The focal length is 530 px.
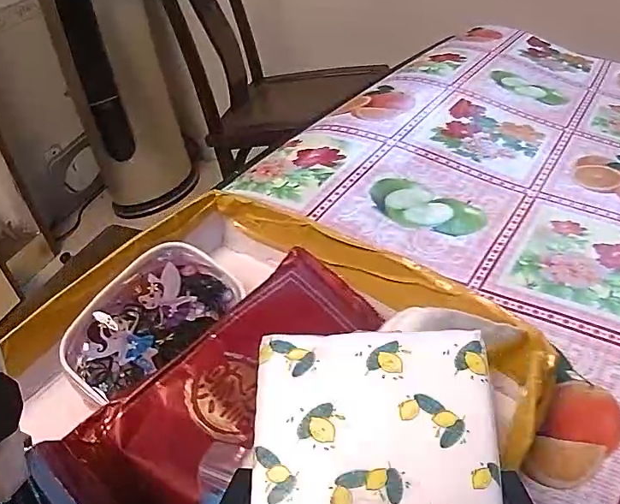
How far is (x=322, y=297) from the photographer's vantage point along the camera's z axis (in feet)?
0.833

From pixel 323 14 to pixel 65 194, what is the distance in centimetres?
130.2

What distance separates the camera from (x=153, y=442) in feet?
0.645

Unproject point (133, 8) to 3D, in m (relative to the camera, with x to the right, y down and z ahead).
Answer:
(-0.645, -0.896, 1.688)

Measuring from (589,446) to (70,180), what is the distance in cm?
227.0

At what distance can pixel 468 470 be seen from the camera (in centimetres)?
9.5

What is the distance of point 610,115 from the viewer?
466 mm

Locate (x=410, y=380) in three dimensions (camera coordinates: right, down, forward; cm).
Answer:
(2.1, 2.7, 10.9)

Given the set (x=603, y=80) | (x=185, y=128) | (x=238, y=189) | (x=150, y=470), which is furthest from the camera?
(x=185, y=128)

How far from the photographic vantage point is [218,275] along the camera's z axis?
0.282m

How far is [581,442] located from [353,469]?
167mm

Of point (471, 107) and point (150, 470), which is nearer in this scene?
point (150, 470)

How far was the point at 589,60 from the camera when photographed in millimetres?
586

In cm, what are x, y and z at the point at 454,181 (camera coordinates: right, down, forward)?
(10.9, -5.6, 39.2)

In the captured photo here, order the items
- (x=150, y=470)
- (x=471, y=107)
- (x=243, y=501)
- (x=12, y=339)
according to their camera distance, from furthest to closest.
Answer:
(x=471, y=107) > (x=12, y=339) > (x=150, y=470) > (x=243, y=501)

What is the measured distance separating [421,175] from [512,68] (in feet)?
0.825

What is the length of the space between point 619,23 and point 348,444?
134.3 centimetres

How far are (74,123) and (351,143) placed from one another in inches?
75.81

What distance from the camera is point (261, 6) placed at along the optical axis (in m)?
1.673

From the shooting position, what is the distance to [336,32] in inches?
61.79

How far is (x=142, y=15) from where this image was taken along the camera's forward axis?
1.738 m

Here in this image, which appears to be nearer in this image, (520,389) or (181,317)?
(520,389)

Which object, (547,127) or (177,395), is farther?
(547,127)
